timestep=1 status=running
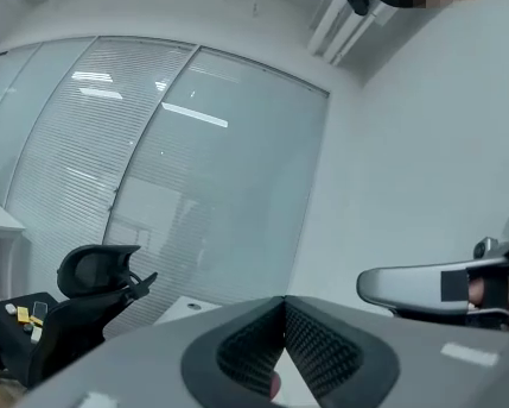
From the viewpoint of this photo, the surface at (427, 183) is 0.534 metres away.
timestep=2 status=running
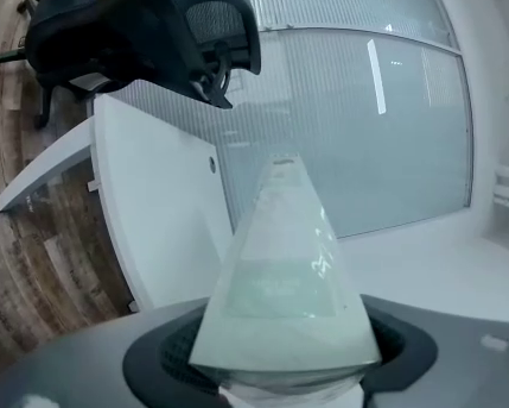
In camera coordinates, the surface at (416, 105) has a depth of 0.646 metres.
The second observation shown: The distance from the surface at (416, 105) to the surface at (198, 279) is 1.232 metres.
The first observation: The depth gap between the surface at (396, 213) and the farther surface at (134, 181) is 0.269 metres.
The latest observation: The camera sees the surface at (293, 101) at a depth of 0.727 metres.
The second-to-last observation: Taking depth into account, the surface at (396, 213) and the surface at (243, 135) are 0.929 metres apart.
